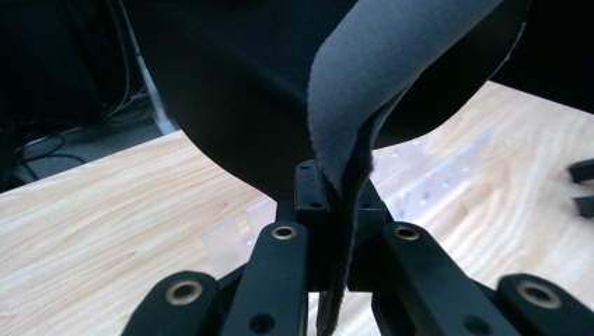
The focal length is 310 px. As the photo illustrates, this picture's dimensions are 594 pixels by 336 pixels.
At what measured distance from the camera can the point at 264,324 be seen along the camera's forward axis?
51 millimetres

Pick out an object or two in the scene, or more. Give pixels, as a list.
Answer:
- clear strip [422, 174]
- sheet [350, 91]
